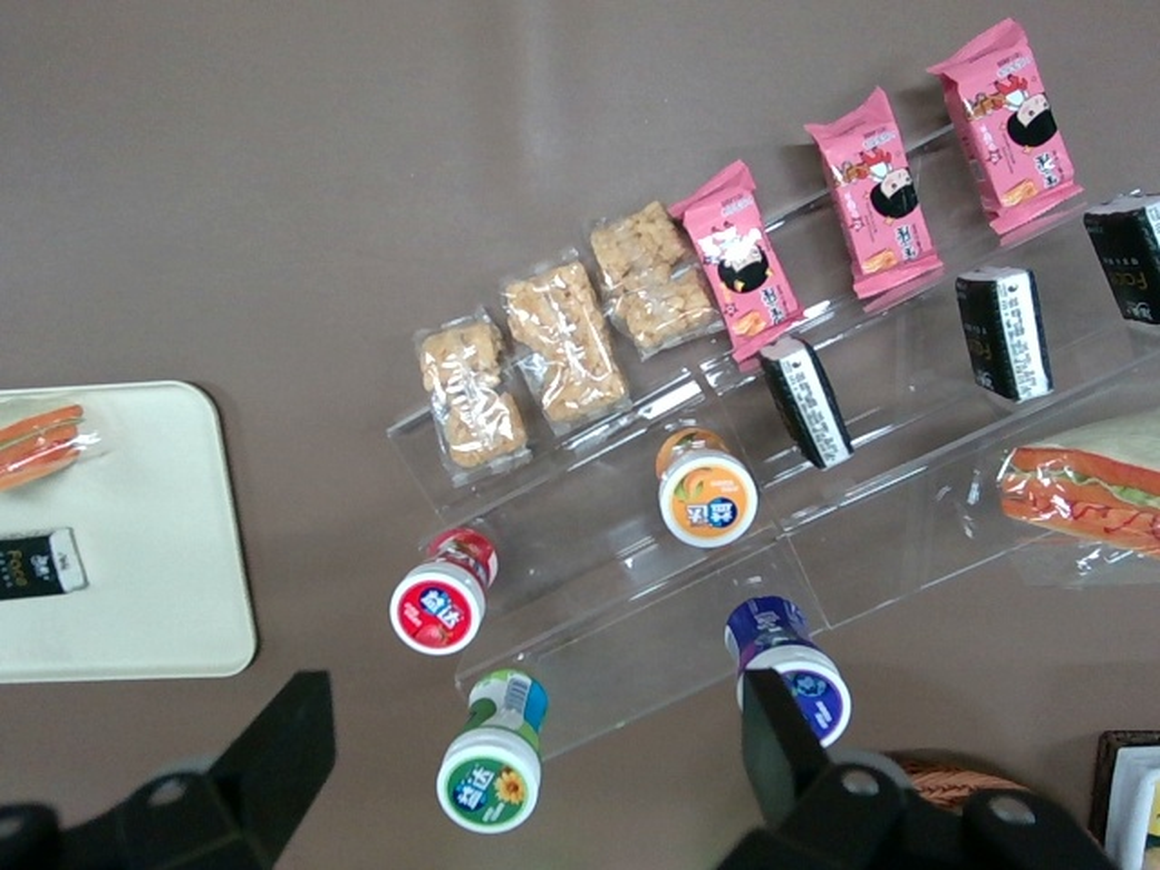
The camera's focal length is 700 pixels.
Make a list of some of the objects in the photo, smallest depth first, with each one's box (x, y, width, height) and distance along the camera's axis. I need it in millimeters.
1. wrapped sandwich: [999, 410, 161, 146], 349 mm
2. white bottle green label: [444, 671, 103, 155], 373 mm
3. white bottle blue label: [727, 596, 118, 147], 399 mm
4. white bottle red label: [392, 527, 106, 127], 418 mm
5. pink snack packet: [928, 18, 154, 216], 442 mm
6. pink snack packet: [805, 89, 137, 208], 450 mm
7. pink snack packet: [669, 161, 132, 201], 463 mm
8. packaged brown cracker: [591, 201, 130, 158], 495 mm
9. packaged brown cracker: [502, 250, 129, 183], 508 mm
10. packaged brown cracker: [415, 310, 114, 174], 515 mm
11. clear plastic display rack: [390, 129, 770, 629], 528 mm
12. white tray: [0, 382, 256, 300], 599 mm

